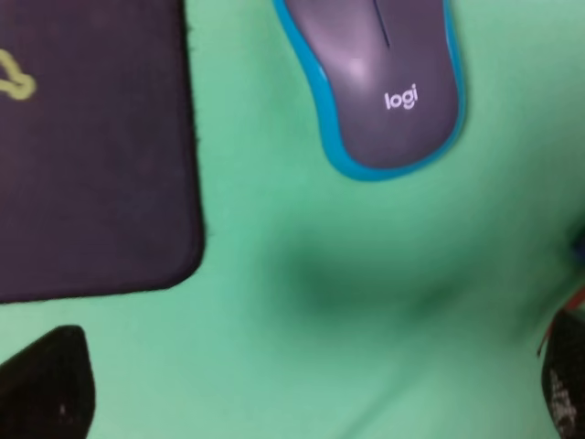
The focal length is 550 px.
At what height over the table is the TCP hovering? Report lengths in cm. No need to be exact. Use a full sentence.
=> To bring its tips level with the table, the hand must descend 10 cm.
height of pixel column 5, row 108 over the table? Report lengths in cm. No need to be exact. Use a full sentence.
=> Pixel column 5, row 108 is 0 cm above the table.
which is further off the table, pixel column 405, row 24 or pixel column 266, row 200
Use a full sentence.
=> The one that's higher is pixel column 405, row 24.
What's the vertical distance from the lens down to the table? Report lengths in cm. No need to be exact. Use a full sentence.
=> The lens's height over the table is 21 cm.
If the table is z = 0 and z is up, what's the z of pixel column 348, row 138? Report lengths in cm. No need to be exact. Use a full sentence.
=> Relative to the table, the height of pixel column 348, row 138 is 3 cm.
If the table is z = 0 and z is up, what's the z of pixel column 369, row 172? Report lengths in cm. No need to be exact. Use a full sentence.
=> Measured up from the table, pixel column 369, row 172 is at 2 cm.
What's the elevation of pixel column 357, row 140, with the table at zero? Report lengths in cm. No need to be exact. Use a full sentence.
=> Measured up from the table, pixel column 357, row 140 is at 3 cm.
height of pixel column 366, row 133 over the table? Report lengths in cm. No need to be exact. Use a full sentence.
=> Pixel column 366, row 133 is 3 cm above the table.
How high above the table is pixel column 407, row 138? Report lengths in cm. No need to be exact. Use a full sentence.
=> Relative to the table, the height of pixel column 407, row 138 is 3 cm.
